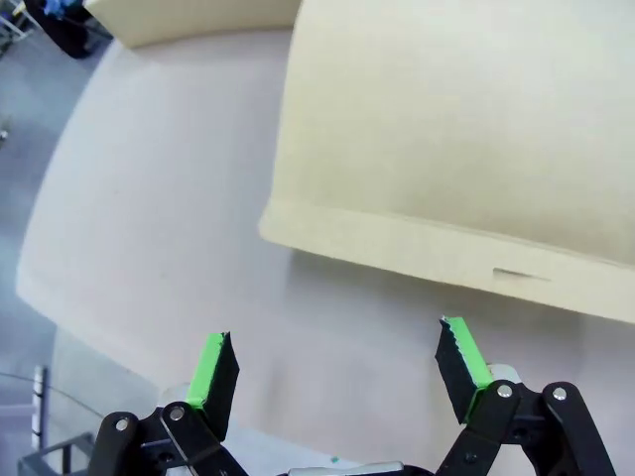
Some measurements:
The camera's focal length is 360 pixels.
How far off is pixel <160, 241> from whoever took this picture? Round it. Write numbers in words.

ten inches

How far off is pixel <111, 146> from whoever took this picture? Round it. Write numbers in words.

eleven inches

How far off is pixel <245, 237> from whoever took this picture? Round it. Write numbers in words.

nine inches

How far off is pixel <506, 171> from whoever took this picture? Round it. Write numbers in words.

five inches

